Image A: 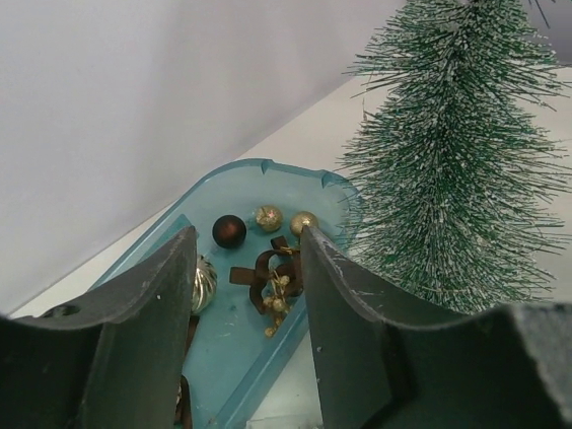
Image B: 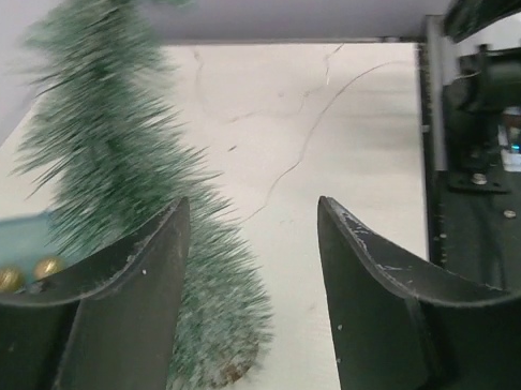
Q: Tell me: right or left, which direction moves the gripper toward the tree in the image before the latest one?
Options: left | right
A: right
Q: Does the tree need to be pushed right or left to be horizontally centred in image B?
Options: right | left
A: right
